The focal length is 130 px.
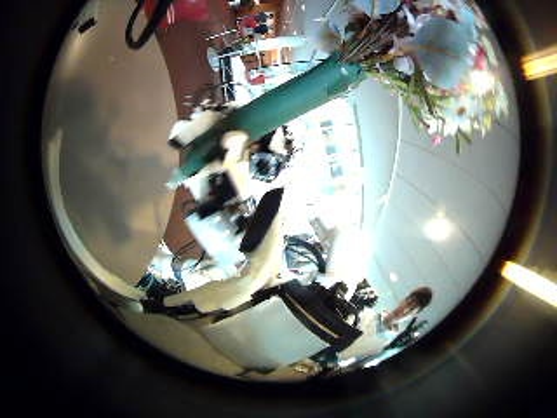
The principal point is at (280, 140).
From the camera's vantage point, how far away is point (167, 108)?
1.418 ft

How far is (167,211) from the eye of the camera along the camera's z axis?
34.3 cm

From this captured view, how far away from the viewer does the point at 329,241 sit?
0.29 metres

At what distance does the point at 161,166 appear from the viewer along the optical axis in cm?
36.3

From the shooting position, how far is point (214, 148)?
0.12 m

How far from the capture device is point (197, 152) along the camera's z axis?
0.12 meters

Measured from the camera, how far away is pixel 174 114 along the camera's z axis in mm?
475
